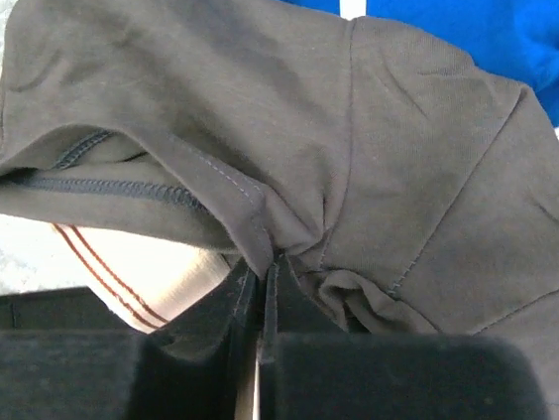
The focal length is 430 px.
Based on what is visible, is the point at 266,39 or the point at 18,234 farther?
the point at 18,234

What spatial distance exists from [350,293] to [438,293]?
29mm

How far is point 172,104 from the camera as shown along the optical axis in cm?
13.8

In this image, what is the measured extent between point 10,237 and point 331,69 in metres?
0.160

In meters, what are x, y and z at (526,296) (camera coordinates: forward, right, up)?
(0.136, 0.079, -0.027)

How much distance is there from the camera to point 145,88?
0.138 meters

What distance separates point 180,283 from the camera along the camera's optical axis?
151 mm

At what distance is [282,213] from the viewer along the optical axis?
0.136 m

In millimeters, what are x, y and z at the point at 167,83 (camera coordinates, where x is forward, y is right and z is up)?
(136, -36, 40)

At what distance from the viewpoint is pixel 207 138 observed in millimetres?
140

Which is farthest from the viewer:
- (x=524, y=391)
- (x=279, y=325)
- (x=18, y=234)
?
(x=18, y=234)

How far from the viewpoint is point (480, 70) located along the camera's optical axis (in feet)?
0.435

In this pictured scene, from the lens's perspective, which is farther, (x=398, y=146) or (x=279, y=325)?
(x=398, y=146)

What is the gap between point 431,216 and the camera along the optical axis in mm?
141

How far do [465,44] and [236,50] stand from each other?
0.072m

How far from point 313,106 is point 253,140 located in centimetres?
2.2

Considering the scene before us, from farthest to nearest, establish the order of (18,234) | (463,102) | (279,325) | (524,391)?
(18,234) > (463,102) > (279,325) > (524,391)

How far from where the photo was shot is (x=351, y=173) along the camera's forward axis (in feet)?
0.465

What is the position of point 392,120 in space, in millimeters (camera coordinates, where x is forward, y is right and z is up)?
(137, 36, 29)

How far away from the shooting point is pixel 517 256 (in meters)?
0.136

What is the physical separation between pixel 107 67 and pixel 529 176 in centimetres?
13.9

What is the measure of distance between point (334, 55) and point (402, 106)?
0.027 metres

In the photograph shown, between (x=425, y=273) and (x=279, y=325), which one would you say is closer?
(x=279, y=325)
